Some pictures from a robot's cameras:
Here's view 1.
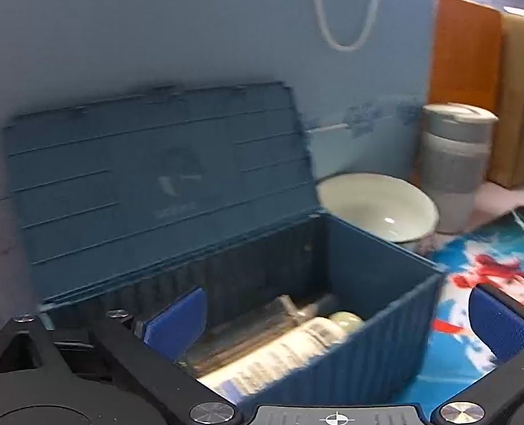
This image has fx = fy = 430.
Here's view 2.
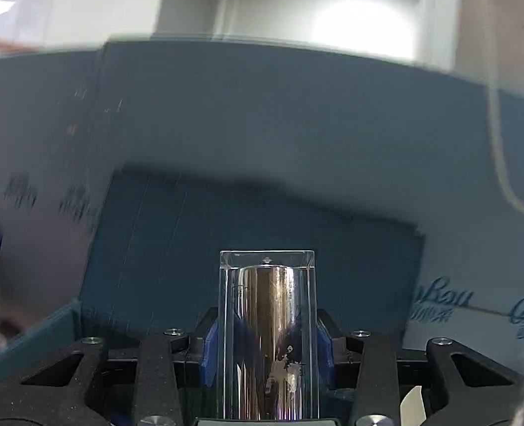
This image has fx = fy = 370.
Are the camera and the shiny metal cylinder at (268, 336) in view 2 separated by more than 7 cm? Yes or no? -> yes
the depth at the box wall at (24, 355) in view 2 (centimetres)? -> I'd say 17.2 cm.
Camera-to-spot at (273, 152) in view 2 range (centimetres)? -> I'd estimate 21.4 cm.
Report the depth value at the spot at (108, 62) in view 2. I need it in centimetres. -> Depth: 23.5 cm.
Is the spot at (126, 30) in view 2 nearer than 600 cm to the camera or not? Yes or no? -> yes
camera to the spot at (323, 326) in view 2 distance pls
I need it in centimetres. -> 11.2 cm.
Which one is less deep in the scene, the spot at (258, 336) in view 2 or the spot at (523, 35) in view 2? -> The spot at (258, 336) in view 2, it seems.
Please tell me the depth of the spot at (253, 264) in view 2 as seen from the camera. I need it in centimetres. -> 12.5 cm.
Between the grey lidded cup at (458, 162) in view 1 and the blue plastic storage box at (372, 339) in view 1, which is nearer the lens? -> Going with the blue plastic storage box.
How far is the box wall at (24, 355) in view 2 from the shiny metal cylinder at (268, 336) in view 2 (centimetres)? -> They're about 15.7 cm apart.
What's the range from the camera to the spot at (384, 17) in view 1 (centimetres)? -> That's 35.6 cm.
